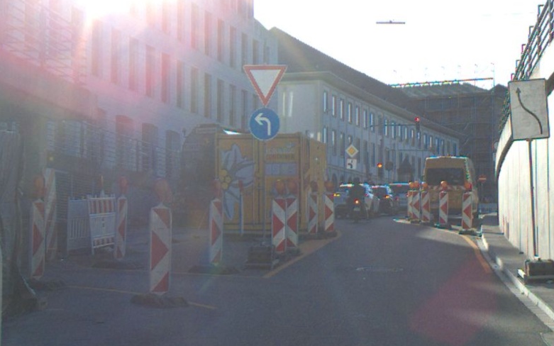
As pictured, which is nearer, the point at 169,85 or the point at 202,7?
the point at 169,85

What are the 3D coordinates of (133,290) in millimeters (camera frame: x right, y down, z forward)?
(-1999, 1564, 16199)

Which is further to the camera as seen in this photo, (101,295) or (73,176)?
(73,176)

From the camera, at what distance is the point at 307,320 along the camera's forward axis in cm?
1287

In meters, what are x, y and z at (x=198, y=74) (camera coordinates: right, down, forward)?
(-4.70, -5.69, 69.85)

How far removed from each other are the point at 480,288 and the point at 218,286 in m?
3.90

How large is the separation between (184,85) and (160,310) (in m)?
54.0

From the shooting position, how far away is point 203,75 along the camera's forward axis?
70.4 metres

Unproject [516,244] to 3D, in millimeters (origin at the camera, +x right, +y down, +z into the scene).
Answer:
(5386, 1548, 25485)

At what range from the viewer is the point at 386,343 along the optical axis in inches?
434

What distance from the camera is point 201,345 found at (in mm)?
10789

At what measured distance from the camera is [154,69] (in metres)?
62.9

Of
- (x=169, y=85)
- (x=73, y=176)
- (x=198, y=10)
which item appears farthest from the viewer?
(x=198, y=10)

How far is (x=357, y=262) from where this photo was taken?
72.4 ft

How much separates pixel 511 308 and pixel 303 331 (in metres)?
3.59

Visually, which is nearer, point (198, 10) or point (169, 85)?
point (169, 85)

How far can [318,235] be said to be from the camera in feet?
102

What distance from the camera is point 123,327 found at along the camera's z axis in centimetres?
1227

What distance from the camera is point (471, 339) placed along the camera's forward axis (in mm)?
11177

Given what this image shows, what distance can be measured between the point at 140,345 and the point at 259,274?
832 cm

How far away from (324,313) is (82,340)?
11.7ft

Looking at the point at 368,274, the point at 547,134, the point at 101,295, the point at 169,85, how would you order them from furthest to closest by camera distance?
the point at 169,85
the point at 368,274
the point at 547,134
the point at 101,295

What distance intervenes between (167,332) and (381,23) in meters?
52.1
